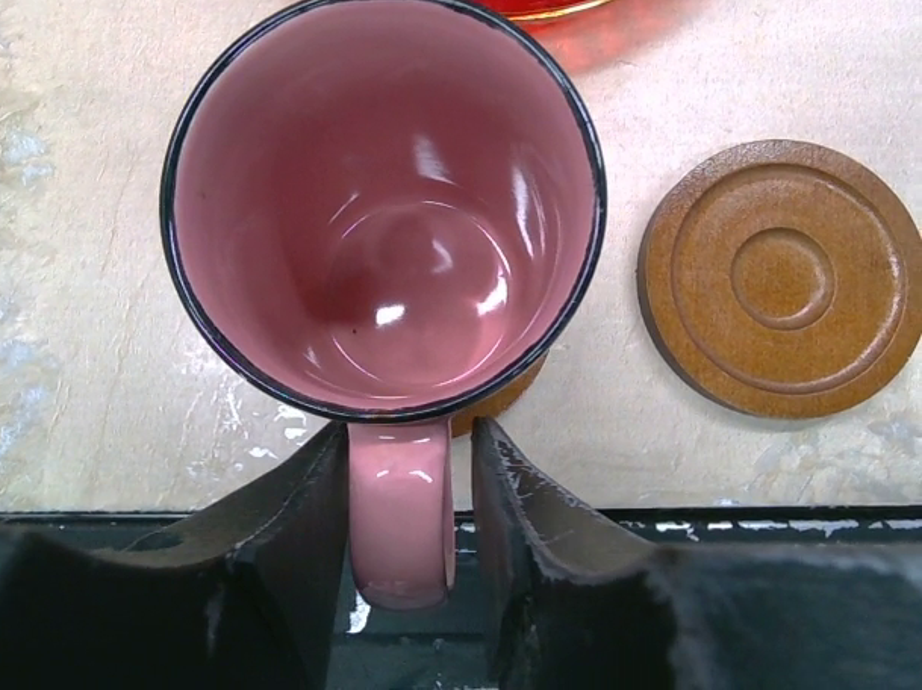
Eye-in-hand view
[request] Imagine someone sliding the pink mug over to the brown coaster located at 781,251. Right or left, in the image?
[reply] right
[request] How does the pink mug compare with the brown coaster located at 781,251 in distance from the camera? Answer closer or farther.
[reply] closer
